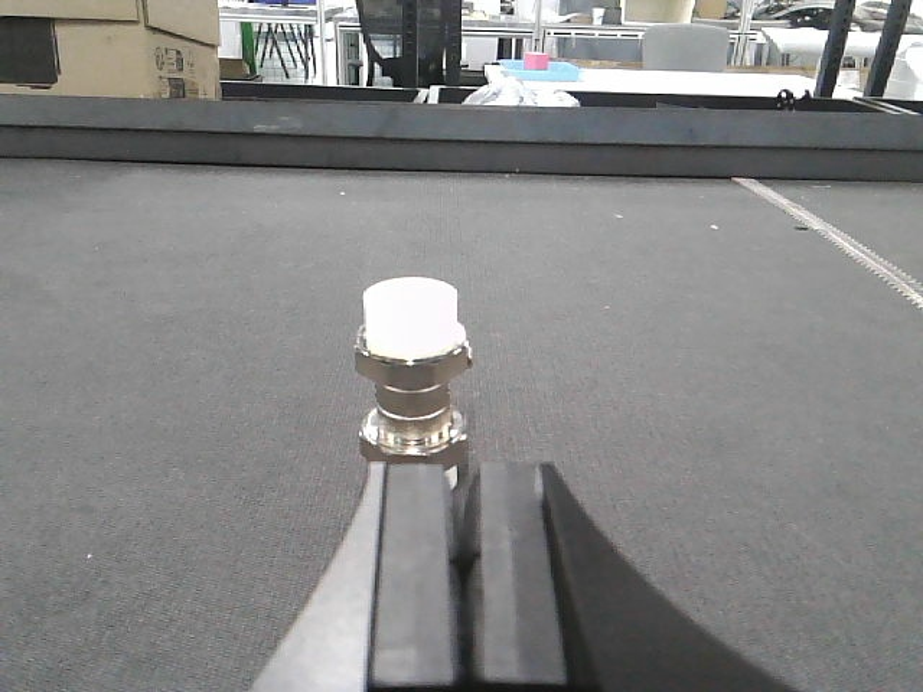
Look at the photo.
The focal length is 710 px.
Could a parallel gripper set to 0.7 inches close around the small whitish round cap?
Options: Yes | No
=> No
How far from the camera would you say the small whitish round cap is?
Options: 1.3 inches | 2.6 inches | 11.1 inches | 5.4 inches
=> 11.1 inches
